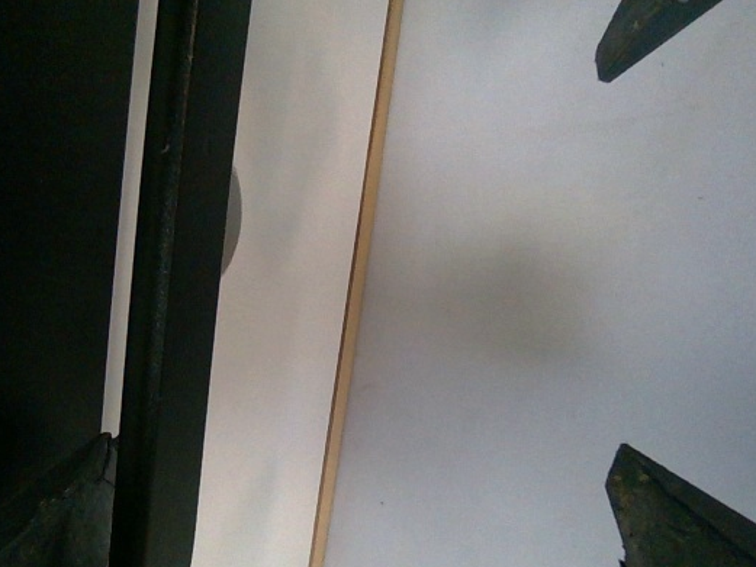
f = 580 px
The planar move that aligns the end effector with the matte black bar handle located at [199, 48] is 2.2 cm to the left and 6.6 cm up.
